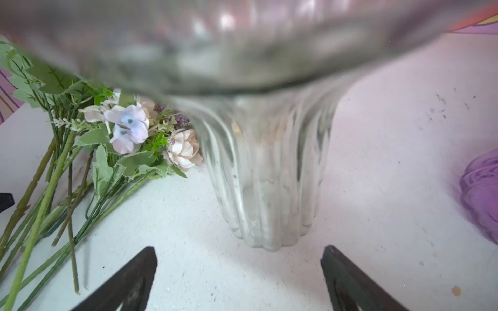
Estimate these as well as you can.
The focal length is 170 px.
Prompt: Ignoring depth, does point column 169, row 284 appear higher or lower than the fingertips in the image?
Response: lower

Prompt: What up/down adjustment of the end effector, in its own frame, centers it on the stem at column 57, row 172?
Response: down 3.6cm

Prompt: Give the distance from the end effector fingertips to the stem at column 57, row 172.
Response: roughly 28.0cm

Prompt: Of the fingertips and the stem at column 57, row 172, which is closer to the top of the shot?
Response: the stem at column 57, row 172

